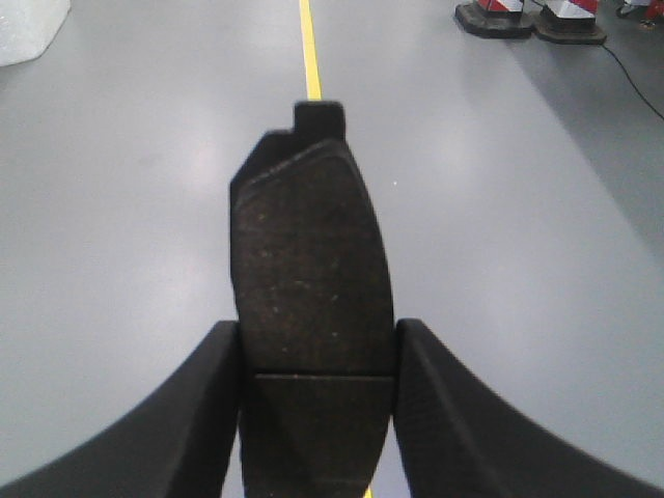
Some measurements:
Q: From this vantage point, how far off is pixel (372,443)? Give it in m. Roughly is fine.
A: 0.13 m
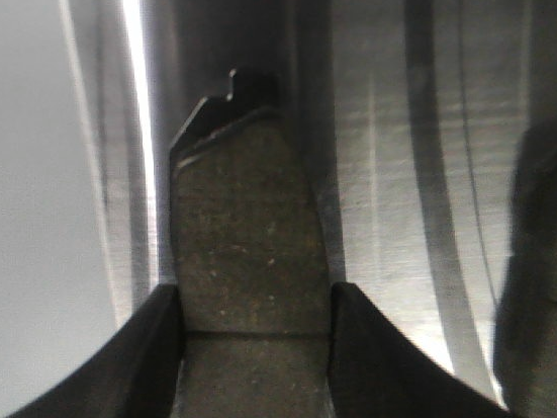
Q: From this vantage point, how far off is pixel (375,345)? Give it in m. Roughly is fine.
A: 0.08 m
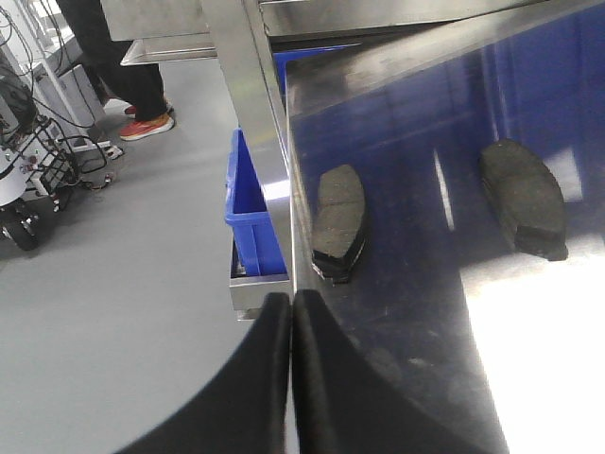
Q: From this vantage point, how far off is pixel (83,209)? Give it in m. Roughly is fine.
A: 1.97 m
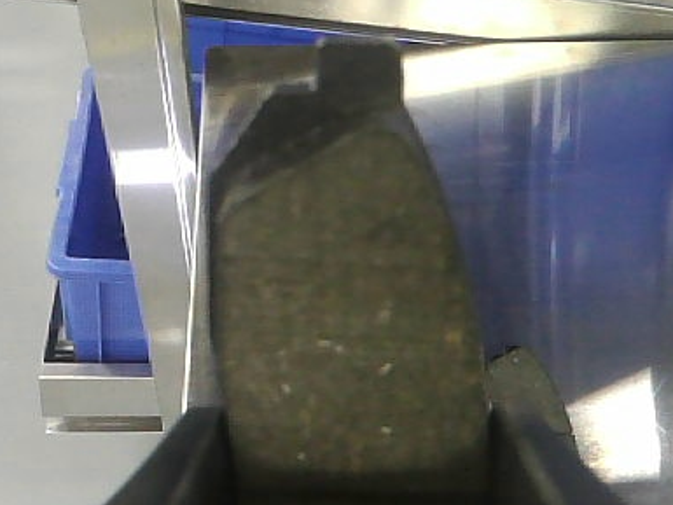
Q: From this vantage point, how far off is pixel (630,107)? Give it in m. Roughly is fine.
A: 0.57 m
